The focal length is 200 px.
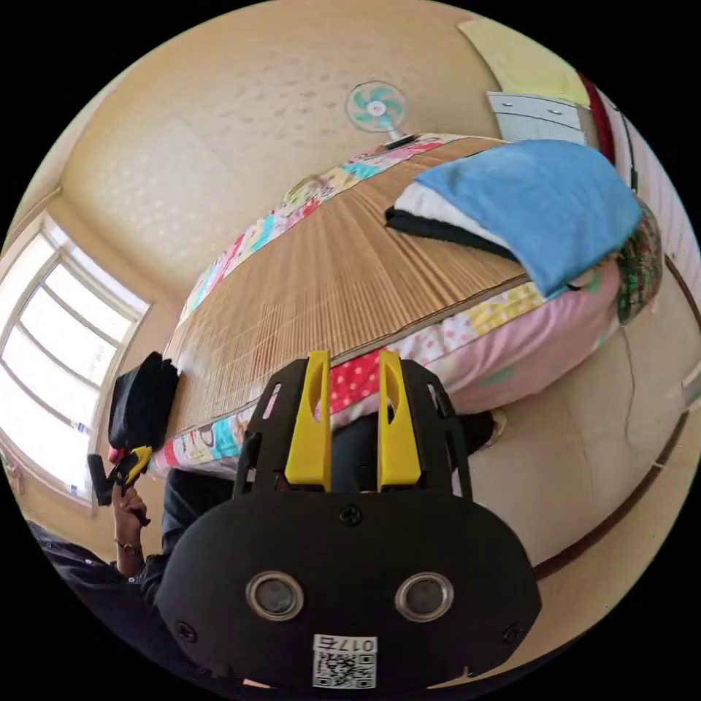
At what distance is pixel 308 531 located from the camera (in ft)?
0.131

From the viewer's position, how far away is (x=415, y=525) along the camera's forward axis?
0.041 metres

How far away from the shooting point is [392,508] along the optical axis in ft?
0.148

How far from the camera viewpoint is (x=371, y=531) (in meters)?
0.040

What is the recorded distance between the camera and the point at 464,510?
4.2 centimetres
